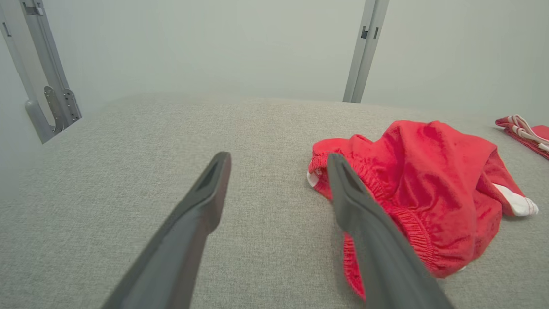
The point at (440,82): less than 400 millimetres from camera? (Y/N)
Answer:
N.
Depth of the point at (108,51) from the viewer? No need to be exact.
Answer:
747 millimetres.
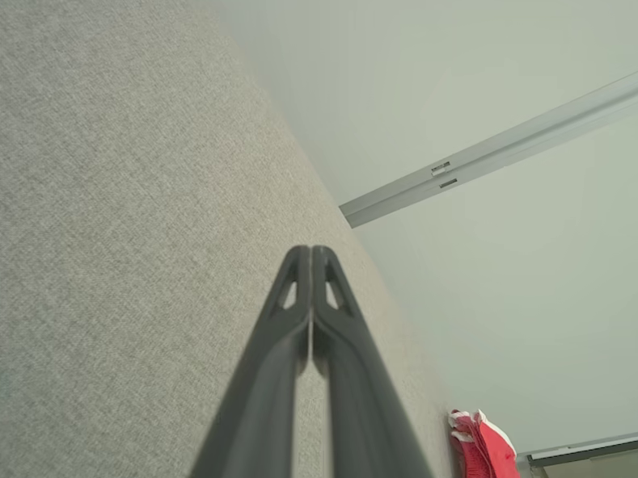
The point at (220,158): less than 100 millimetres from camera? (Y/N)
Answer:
N.
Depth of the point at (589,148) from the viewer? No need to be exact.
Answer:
746 millimetres.
